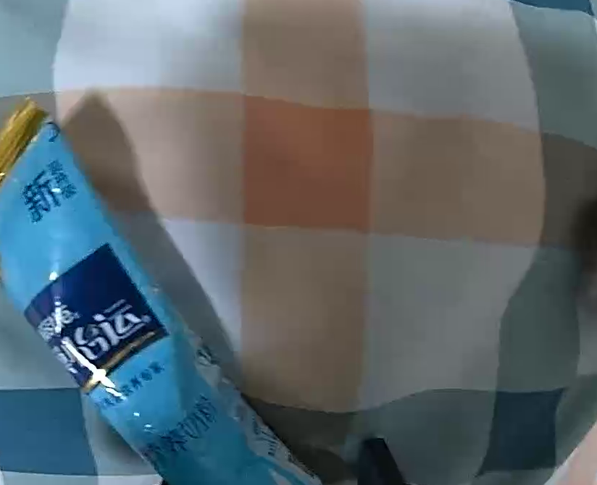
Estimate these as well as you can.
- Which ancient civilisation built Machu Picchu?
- Machu Picchu was built by the Inca.
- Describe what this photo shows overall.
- A long, shiny light-blue packet with a dark blue label and Chinese writing lies at the lower left on a checked cloth. The cloth has orange, pale grey and blue-green squares, and the packet casts a shadow across it. A small dark object pokes in at the bottom edge.
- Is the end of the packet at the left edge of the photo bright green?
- No, it is gold.
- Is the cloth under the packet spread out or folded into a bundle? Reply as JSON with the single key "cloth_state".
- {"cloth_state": "spread out"}
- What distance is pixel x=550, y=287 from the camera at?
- Around 10.6 centimeters
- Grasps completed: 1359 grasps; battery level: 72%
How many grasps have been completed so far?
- So far, 1359 grasps have been completed.
